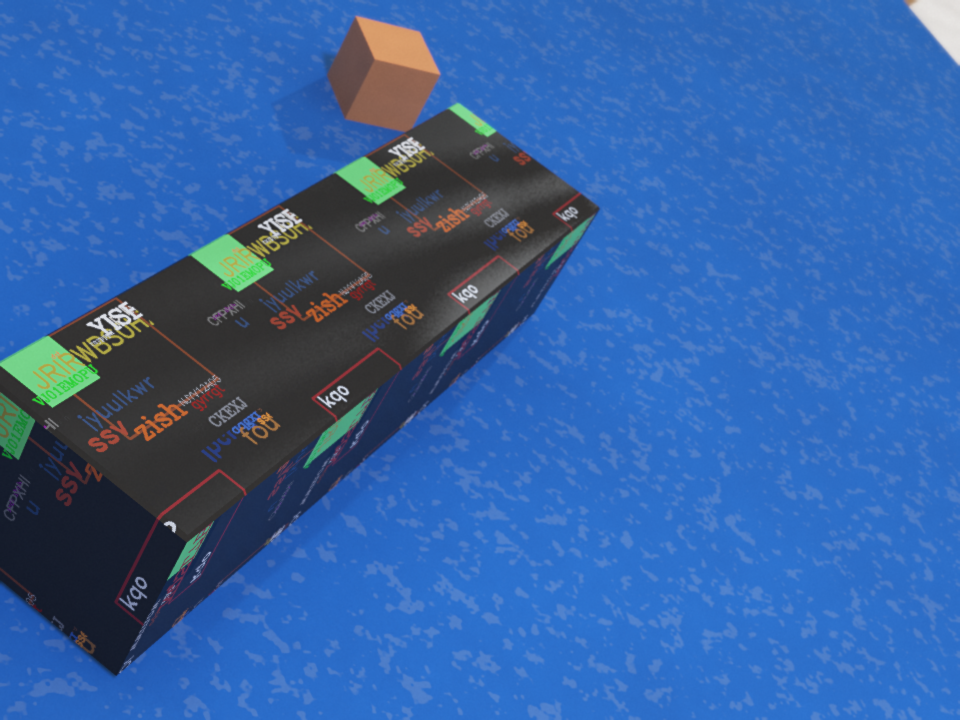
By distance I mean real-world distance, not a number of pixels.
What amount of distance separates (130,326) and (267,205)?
0.133m

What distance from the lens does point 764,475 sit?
47.5cm

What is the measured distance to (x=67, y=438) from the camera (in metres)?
0.303

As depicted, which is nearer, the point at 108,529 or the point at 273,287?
the point at 108,529

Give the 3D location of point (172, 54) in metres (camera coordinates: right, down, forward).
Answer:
(-0.091, -0.090, 0.496)

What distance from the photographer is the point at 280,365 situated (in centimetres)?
34.6

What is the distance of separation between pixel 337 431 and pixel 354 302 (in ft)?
0.121

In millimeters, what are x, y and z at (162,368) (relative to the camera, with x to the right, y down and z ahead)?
(-62, 2, 329)

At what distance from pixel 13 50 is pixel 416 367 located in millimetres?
164

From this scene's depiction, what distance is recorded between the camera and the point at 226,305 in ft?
1.156

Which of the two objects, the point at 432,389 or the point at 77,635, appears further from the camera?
the point at 432,389

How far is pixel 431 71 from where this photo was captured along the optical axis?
0.512 meters

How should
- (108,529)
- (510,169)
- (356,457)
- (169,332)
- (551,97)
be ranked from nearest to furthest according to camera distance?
(108,529), (169,332), (356,457), (510,169), (551,97)

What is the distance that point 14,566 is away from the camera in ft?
1.056

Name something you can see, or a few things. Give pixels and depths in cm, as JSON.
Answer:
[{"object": "cube", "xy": [382, 74], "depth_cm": 50.7}]

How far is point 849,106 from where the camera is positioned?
713 millimetres

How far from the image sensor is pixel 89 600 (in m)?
0.316

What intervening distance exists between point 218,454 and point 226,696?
1.96 inches
